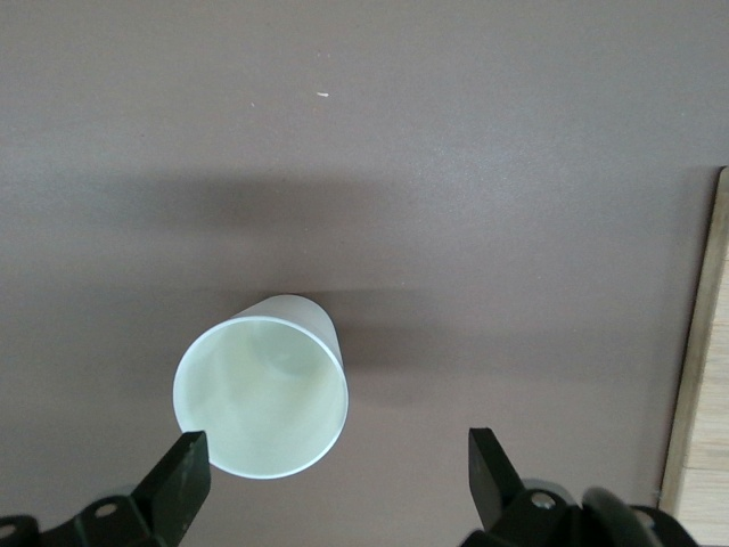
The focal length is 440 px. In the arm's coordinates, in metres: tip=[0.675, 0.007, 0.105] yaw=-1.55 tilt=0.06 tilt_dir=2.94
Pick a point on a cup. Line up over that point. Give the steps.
Cup: pixel (259, 382)
Where the gripper would land: (343, 392)
Gap right in the picture ≈ -0.053 m
Gap up in the picture ≈ -0.018 m (as if seen from straight overhead; perspective puts the point's pixel above the landing spot)
Picture right, in the arm's axes = (cos(yaw), sin(yaw)) = (cos(-1.55), sin(-1.55)) = (0.021, -1.000)
Picture up, in the arm's axes = (-sin(yaw), cos(yaw)) = (1.000, 0.021)
Move = gap right * picture right + gap up * picture up = -0.053 * (0.021, -1.000) + (-0.018) * (1.000, 0.021) = (-0.019, 0.053) m
Goal = tip + move = (0.675, 0.007) + (-0.019, 0.053) = (0.656, 0.060) m
Length of the move = sqrt((-0.019)^2 + 0.053^2) = 0.056 m
Lined up to begin with (within 0.02 m)? 0.056 >= 0.02, so no
